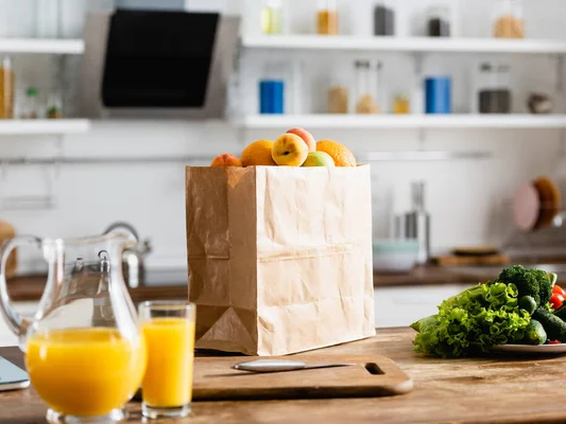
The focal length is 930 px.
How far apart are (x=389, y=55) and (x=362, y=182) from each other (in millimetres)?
2452

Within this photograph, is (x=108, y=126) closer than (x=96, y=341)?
No

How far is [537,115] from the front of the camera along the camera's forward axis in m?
3.81

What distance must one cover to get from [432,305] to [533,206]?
36.1 inches

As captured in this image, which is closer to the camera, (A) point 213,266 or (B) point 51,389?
(B) point 51,389

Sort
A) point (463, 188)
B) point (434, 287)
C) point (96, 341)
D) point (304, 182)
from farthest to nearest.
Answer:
point (463, 188)
point (434, 287)
point (304, 182)
point (96, 341)

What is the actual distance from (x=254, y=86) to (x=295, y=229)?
2.42 m

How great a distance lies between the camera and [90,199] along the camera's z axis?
3.53m

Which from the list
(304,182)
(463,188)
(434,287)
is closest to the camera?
(304,182)

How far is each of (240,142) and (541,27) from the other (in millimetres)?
1425

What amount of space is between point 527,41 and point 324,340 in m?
2.61

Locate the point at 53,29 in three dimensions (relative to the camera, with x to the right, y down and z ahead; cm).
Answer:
(-85, -68, 342)

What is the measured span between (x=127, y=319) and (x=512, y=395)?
480 millimetres

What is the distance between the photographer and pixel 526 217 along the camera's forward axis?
3.83 meters

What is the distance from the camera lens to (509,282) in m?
1.40

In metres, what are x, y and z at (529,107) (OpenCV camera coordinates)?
(1.03, -0.44, 3.90)

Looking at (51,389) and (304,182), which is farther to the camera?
(304,182)

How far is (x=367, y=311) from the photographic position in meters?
1.49

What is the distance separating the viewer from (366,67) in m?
3.59

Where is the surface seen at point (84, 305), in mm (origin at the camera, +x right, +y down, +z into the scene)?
(-216, 102, 1007)

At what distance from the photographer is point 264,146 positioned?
1416mm

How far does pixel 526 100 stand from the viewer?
3983 mm

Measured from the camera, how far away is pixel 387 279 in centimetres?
315
